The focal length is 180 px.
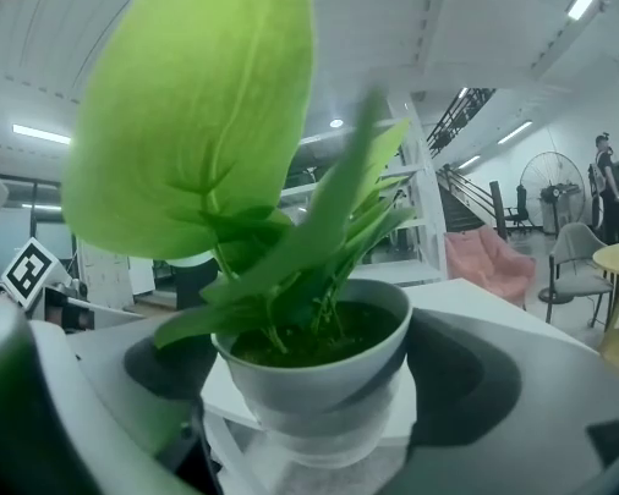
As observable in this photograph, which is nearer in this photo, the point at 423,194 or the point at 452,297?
the point at 452,297

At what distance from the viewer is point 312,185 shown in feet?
4.578

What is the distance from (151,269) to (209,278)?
3.552 metres

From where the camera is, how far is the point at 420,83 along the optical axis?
1.412 metres

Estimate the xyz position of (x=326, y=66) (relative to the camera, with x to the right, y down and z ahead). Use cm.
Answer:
(18.3, -195.1, 143.0)

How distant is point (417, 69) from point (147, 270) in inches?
217.67

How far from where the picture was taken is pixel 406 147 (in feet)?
5.153

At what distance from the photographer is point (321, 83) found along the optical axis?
1697mm

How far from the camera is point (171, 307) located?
2.540 metres

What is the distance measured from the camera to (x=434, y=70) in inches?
51.42

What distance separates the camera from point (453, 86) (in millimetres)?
1322

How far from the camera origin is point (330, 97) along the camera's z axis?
72.33 inches

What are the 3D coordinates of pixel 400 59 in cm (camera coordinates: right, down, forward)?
(104.7, -207.3, 129.5)

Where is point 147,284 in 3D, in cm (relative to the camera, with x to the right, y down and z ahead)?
(-327.7, 84.9, 305.0)

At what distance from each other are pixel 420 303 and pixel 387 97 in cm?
223.0

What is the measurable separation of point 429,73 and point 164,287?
5.861m

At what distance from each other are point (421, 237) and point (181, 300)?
2033 millimetres

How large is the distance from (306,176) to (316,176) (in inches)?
3.68

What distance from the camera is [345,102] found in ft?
6.256

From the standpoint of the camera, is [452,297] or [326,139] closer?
[452,297]
